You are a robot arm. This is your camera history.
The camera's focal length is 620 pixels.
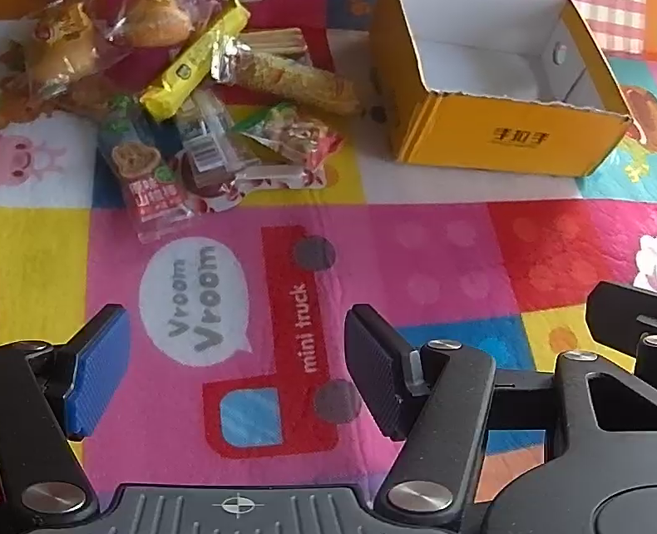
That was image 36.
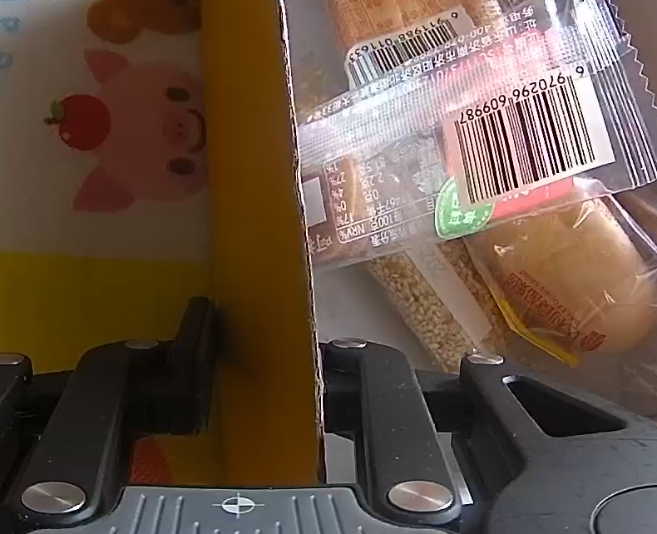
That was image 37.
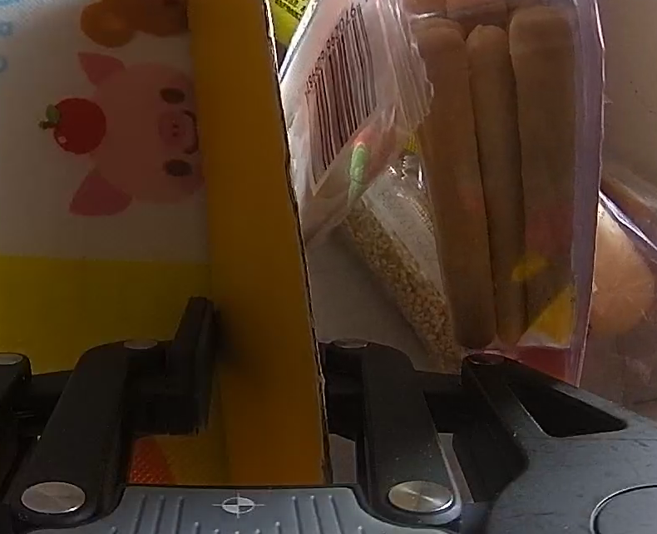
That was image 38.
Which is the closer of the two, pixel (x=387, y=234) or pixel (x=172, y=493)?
pixel (x=172, y=493)

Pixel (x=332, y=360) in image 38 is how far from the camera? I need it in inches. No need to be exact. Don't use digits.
four inches

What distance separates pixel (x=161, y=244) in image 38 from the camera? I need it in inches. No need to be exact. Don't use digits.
seven inches

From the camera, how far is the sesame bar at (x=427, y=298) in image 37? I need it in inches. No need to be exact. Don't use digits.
seven inches

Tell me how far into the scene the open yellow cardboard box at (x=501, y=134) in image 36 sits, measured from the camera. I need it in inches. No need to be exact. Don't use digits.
eighteen inches

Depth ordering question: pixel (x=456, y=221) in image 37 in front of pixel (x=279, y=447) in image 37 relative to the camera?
no

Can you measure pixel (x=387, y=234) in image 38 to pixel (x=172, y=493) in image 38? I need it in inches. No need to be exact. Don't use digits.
five inches

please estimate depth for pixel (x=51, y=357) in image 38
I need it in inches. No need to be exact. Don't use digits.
six inches

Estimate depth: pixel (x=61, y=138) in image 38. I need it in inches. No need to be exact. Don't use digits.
seven inches

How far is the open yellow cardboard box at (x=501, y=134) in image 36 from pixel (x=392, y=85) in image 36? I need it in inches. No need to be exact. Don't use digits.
four inches

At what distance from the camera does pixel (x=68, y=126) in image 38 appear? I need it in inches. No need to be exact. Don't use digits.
seven inches

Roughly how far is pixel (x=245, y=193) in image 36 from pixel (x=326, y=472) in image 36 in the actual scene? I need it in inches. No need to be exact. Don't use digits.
eight inches

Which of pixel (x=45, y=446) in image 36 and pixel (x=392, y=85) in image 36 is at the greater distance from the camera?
pixel (x=392, y=85) in image 36

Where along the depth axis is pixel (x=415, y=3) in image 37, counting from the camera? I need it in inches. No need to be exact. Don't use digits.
seven inches

